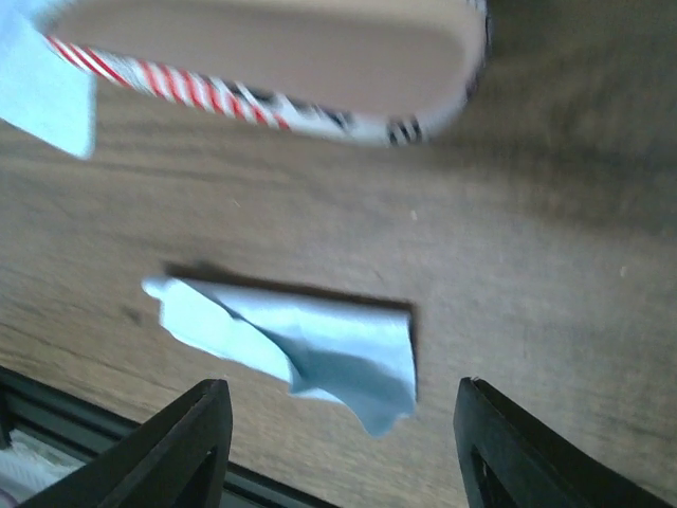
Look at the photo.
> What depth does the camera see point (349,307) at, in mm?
181
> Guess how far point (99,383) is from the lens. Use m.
0.293
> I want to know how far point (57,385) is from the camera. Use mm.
320
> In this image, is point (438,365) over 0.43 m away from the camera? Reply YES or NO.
NO
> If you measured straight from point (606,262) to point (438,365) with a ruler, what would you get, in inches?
3.0
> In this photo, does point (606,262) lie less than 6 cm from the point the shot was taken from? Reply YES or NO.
NO
